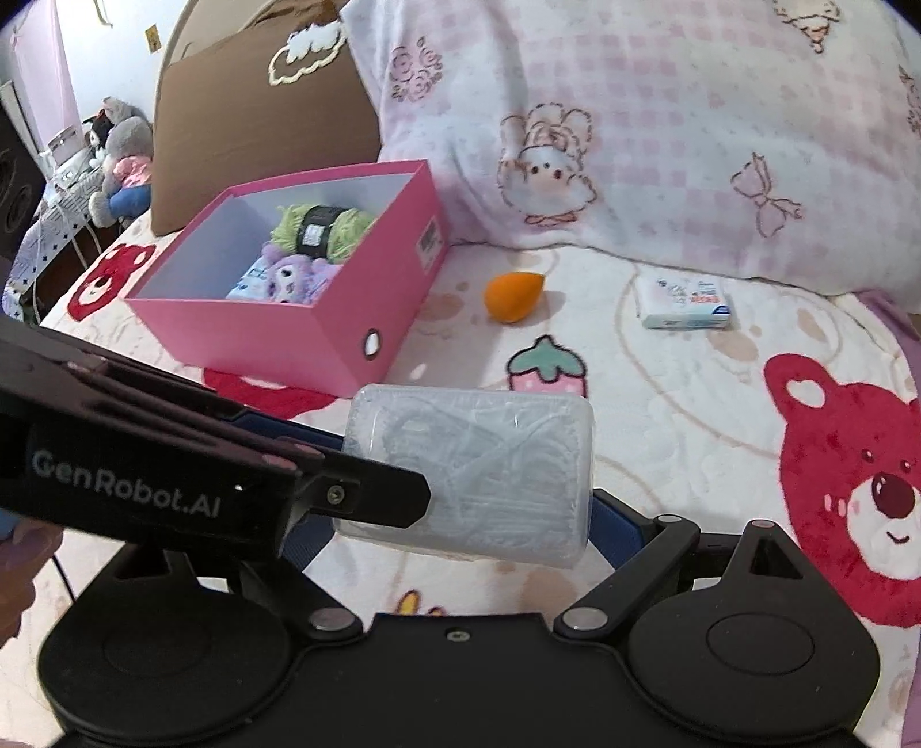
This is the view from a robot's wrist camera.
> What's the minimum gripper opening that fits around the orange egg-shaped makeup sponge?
approx. 4.7 cm
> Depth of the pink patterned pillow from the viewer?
approx. 26.4 cm
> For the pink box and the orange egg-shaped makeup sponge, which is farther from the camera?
the orange egg-shaped makeup sponge
